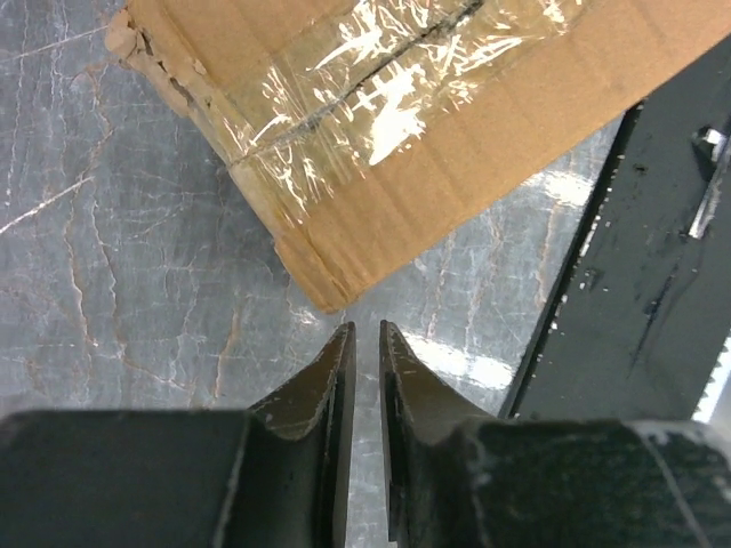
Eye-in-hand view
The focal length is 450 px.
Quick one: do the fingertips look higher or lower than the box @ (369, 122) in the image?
lower
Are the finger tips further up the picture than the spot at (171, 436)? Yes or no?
yes
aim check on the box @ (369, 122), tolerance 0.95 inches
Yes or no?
no
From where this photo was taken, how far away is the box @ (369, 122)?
approx. 5.5 inches
